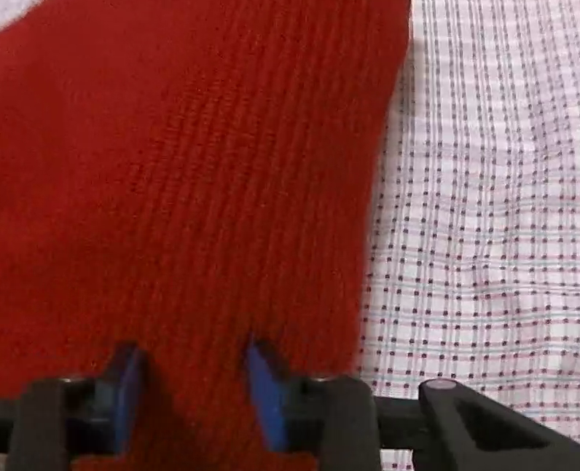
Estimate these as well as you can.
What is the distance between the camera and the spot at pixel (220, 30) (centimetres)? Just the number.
17.5
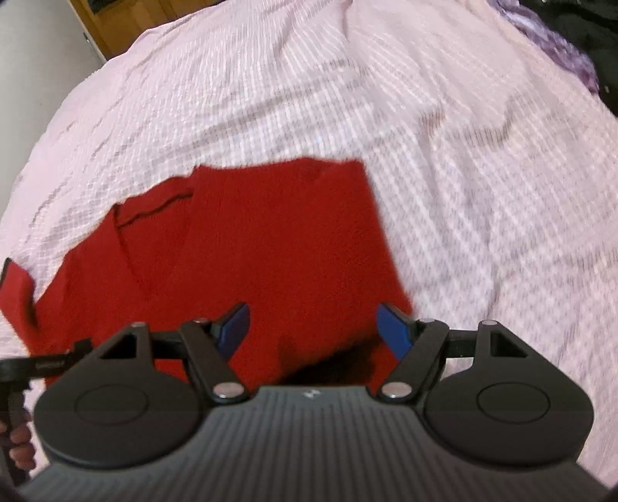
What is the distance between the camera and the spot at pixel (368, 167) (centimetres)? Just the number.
25.4
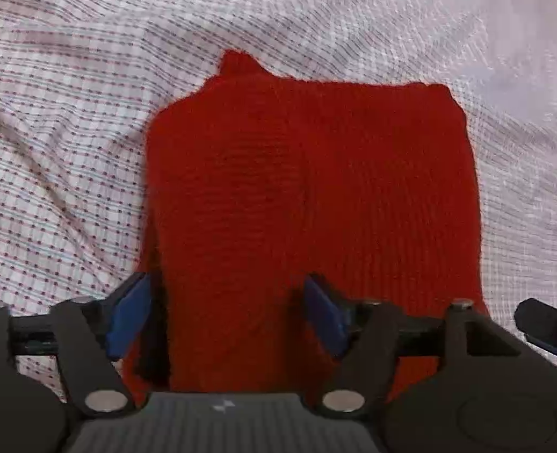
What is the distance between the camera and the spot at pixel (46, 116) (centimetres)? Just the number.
20.9
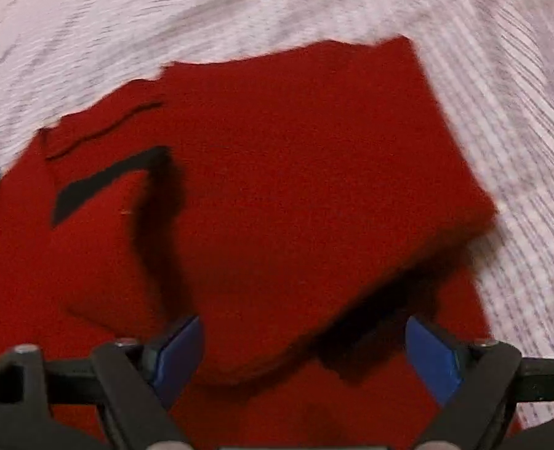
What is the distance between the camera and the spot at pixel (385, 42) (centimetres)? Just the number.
28.7
